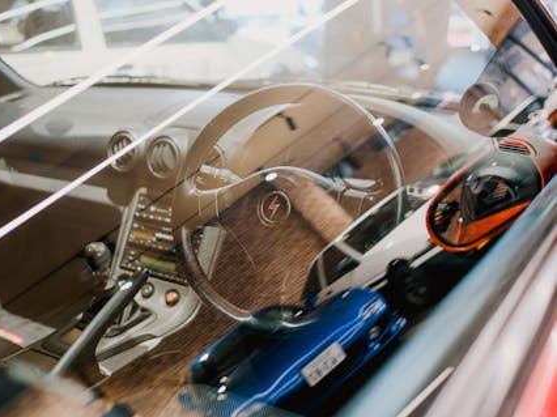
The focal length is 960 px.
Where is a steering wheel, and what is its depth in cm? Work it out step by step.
Location: (273, 160)
Edges: (179, 235), (354, 102)
Size in the image = √((354 - 179)² + (235 - 102)²) = 220 px
True size ≈ 37.4 cm
Depth = focal length · true size / size in the image = 960 · 37.4 / 220 = 163.2 cm
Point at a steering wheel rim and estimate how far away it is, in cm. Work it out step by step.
Location: (205, 147)
Edges: (182, 251), (323, 89)
Size in the image = √((323 - 182)² + (251 - 89)²) = 215 px
True size ≈ 36.3 cm
Depth = focal length · true size / size in the image = 960 · 36.3 / 215 = 162.1 cm
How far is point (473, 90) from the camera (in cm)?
185.6
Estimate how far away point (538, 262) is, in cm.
152.8
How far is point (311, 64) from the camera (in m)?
1.668
